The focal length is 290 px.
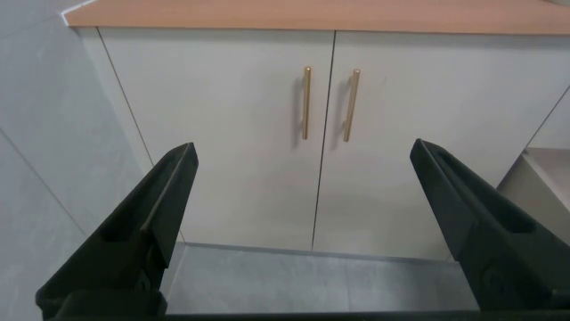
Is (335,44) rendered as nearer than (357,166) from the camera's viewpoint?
Yes

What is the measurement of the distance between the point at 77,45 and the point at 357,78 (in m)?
0.48

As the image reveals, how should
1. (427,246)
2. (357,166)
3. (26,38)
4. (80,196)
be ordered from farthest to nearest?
(427,246)
(357,166)
(80,196)
(26,38)

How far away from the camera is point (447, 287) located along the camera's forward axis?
89.4 cm

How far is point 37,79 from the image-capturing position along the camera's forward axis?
437mm

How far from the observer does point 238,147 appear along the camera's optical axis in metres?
0.63

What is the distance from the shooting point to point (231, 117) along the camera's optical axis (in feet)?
1.91

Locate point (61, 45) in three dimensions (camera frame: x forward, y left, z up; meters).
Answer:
(0.469, 0.359, 0.196)

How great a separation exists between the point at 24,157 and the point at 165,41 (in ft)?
0.91

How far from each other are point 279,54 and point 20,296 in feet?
1.78

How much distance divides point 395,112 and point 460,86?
0.11 m

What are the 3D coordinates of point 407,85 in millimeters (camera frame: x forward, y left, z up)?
(498, -218, 139)

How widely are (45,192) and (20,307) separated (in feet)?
0.56

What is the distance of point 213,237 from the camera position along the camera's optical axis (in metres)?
0.89

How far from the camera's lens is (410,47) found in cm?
45.5

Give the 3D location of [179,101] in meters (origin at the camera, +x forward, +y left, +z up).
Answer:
(0.568, 0.200, 0.126)

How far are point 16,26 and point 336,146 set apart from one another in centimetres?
54.5

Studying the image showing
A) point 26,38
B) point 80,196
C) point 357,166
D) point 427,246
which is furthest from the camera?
point 427,246

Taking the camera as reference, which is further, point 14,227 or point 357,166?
point 357,166

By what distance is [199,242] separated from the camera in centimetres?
91.3

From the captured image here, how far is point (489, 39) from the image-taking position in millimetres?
435

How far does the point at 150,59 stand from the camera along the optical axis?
51.5 centimetres

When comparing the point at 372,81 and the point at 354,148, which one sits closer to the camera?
the point at 372,81
